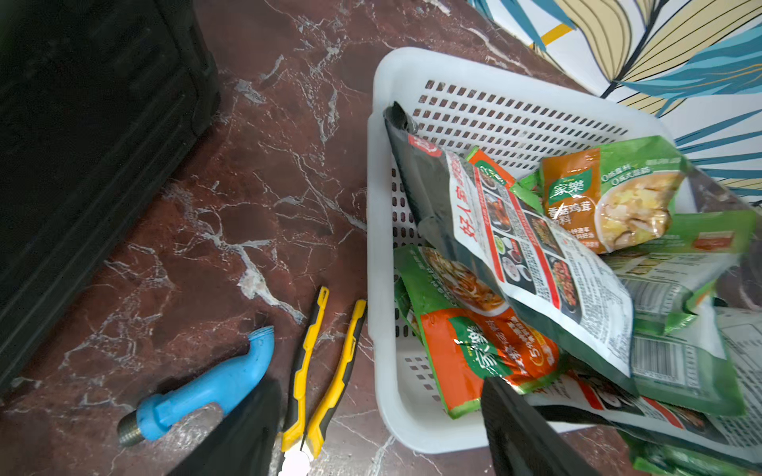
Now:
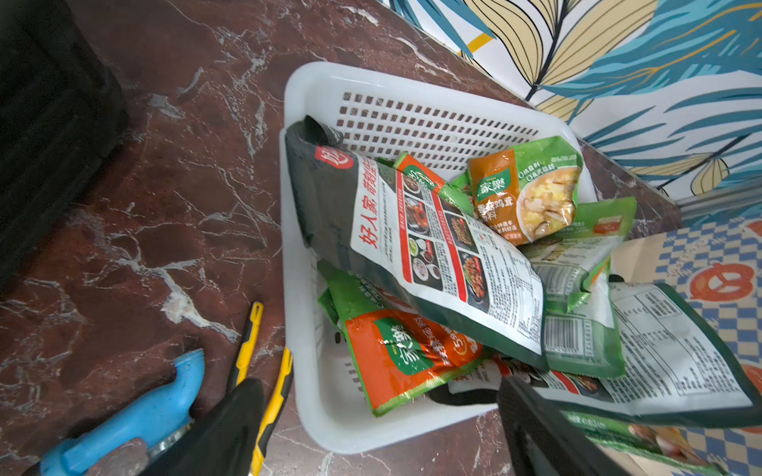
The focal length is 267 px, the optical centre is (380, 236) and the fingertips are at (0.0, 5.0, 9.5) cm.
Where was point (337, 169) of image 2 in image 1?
[431, 157]
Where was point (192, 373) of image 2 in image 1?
[264, 348]
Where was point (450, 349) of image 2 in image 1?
[526, 358]
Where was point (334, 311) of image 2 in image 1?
[407, 304]
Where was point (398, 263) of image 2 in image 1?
[490, 260]
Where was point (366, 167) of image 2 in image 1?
[451, 158]
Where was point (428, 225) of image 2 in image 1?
[510, 223]
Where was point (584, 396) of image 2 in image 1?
[690, 432]
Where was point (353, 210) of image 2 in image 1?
[450, 199]
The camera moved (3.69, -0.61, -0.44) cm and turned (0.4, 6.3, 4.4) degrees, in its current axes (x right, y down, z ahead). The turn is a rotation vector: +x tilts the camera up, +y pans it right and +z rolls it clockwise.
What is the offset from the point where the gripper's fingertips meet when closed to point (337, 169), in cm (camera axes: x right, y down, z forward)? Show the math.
Same point in image 1: (431, 157)
Lens distortion: small
Without the rotation = (431, 157) rotated by (-0.4, -6.3, -4.4) degrees = (395, 158)
Shift in x = 395 - 337 = 58 px
Pixels from centre = 395 - 380 = 15 px
Depth = (focal length × move right - pixels from centre × move ahead) / shift = (267 × 3.69 - 15 × (-0.44)) / 58 = (985.23 - (-6.6)) / 58 = 991.83 / 58 = 17.1 cm
Right of the camera ≈ -2.7 cm
Down from the camera ≈ -4.1 cm
From the fingertips = (right, down, depth) - fingertips = (-2.7, -4.1, 17.1) - (0.0, 5.0, 9.5) = (-2.7, -9.1, 7.6) cm
Between the fingers? no
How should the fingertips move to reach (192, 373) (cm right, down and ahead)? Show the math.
Same point in image 1: (264, 348)
Lens distortion: small
Without the rotation = (264, 348) rotated by (-0.4, -6.3, -4.4) degrees = (237, 367)
Shift in x = 237 - 192 = 45 px
Pixels from centre = 237 - 380 = -143 px
Depth = (focal length × move right - pixels from centre × move ahead) / shift = (267 × 3.69 - (-143) × (-0.44)) / 45 = (985.23 - 62.92) / 45 = 922.31 / 45 = 20.5 cm
Right of the camera ≈ -14.4 cm
Down from the camera ≈ 9.8 cm
From the fingertips = (right, down, depth) - fingertips = (-14.4, 9.8, 20.5) - (0.0, 5.0, 9.5) = (-14.4, 4.8, 11.0) cm
Between the fingers? no
